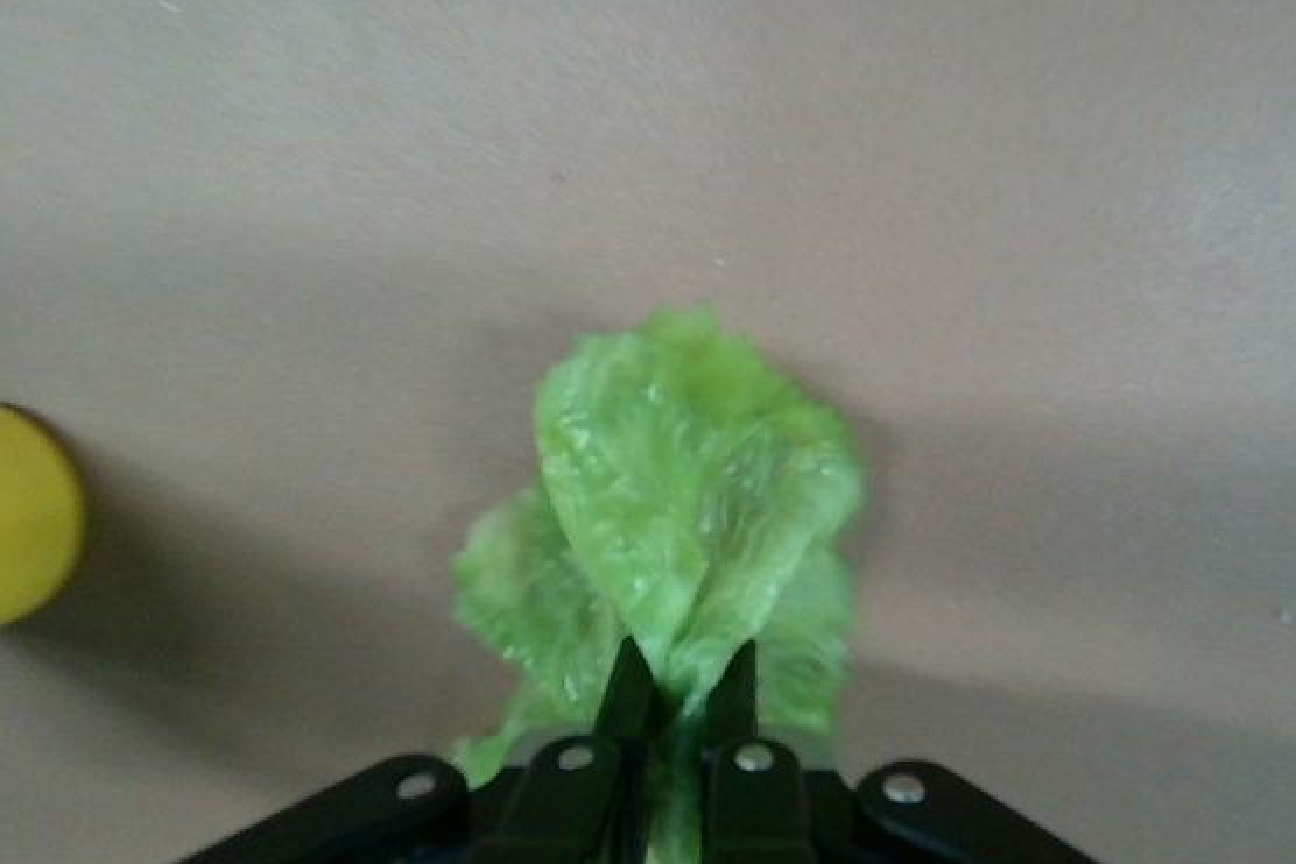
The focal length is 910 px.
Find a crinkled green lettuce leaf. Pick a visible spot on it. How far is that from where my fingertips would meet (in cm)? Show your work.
Where the fingertips would meet: pixel (692, 695), depth ≈ 16.4 cm
Crinkled green lettuce leaf: pixel (691, 501), depth ≈ 15.0 cm
Ahead = object depth − fingertip depth = 15.0 − 16.4 = -1.4 cm
Right of the fingertips ≈ 0.1 cm
Down from the fingertips ≈ -3.7 cm
Distance = √(ahead² + right² + down²) = √((-1.4)² + 0.1² + (-3.7)²) = 4.0 cm
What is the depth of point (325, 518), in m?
0.179
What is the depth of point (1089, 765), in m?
0.173
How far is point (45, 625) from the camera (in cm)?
18.5
